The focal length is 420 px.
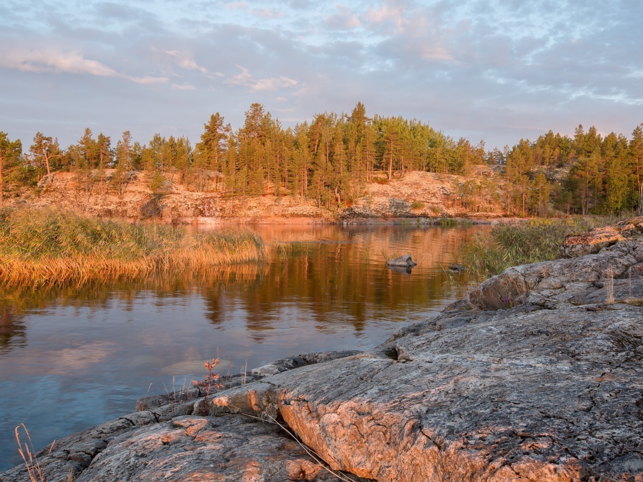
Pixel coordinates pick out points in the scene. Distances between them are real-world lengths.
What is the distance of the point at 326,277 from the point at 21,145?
196ft

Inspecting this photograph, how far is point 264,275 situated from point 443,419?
16.9 metres

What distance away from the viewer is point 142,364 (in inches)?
336

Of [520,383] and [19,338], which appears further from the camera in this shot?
[19,338]

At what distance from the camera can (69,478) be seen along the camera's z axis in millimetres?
3304

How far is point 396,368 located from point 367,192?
74799mm

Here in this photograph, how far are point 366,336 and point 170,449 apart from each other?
7.37m

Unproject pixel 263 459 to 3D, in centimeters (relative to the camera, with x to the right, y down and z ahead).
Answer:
(-41, 157, 299)

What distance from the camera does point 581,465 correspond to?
6.35ft

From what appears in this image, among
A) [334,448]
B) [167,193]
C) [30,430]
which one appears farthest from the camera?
[167,193]

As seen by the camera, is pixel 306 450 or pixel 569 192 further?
pixel 569 192

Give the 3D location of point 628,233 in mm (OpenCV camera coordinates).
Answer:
(5635, -141, 7476)

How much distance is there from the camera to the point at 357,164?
262 feet

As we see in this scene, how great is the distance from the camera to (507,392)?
266cm

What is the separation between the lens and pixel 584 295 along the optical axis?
16.4ft

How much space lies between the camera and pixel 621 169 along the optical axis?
63173mm

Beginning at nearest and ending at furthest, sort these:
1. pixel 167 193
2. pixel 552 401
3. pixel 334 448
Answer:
pixel 552 401 < pixel 334 448 < pixel 167 193

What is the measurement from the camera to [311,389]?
359 centimetres

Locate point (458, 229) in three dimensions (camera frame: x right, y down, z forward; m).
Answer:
(17.21, -1.39, 51.73)

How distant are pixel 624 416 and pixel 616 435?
182 mm

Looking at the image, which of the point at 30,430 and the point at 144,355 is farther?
the point at 144,355

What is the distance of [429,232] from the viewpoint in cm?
4850

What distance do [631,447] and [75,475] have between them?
393 cm
